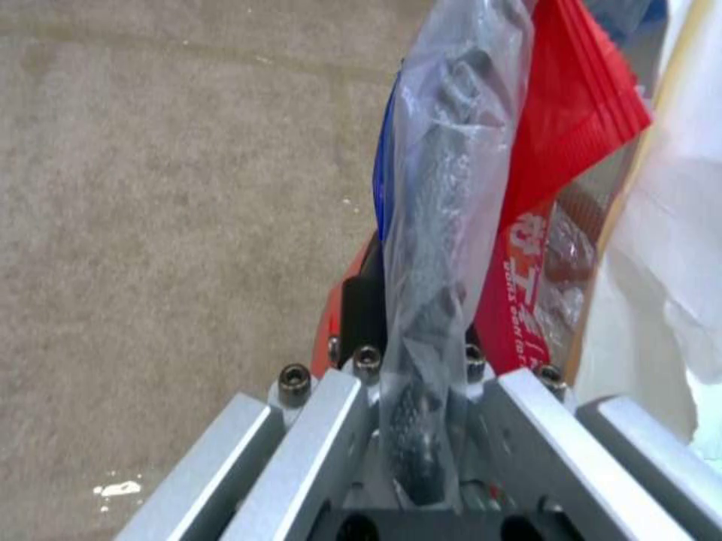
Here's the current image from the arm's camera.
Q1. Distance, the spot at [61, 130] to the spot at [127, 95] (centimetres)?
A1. Roughly 11.0 cm

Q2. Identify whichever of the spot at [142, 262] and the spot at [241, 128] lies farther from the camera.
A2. The spot at [241, 128]

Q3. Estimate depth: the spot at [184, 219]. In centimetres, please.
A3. Roughly 54.4 cm

